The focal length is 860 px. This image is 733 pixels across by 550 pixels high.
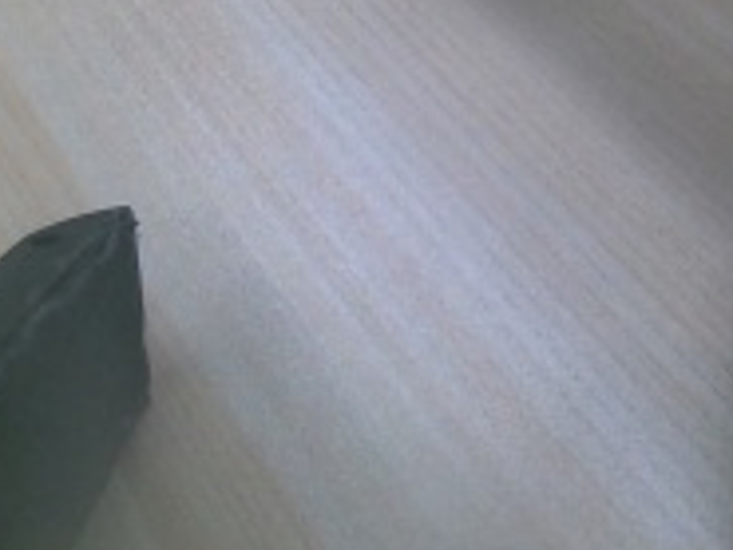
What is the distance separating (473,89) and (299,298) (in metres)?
0.039

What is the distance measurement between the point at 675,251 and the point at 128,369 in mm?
67

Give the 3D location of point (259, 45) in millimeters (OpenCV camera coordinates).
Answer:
(-15, -34, 124)

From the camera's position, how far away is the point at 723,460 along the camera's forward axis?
0.317ft

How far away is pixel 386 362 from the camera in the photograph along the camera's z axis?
103mm

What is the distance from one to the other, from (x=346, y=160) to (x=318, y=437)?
37 millimetres

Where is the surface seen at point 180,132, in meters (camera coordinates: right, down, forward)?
(-0.025, -0.020, 0.118)

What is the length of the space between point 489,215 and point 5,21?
0.257 feet

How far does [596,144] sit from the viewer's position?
0.375 ft

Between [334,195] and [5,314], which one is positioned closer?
[5,314]

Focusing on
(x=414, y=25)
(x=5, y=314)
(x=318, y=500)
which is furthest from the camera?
(x=414, y=25)

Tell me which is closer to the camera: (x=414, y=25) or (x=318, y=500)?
(x=318, y=500)

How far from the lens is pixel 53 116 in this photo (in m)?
0.121

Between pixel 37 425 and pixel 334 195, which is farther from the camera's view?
pixel 334 195

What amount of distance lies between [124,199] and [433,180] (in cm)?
4.1

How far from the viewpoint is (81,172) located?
117 millimetres

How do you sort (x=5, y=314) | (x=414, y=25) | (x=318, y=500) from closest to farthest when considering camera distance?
(x=5, y=314) → (x=318, y=500) → (x=414, y=25)

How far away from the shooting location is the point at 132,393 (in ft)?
0.323

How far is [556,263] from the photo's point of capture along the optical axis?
0.107 m

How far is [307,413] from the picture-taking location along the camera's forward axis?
0.333 feet

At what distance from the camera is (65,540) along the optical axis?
0.072 m

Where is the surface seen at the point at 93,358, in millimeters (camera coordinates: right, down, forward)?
(-23, 7, 74)
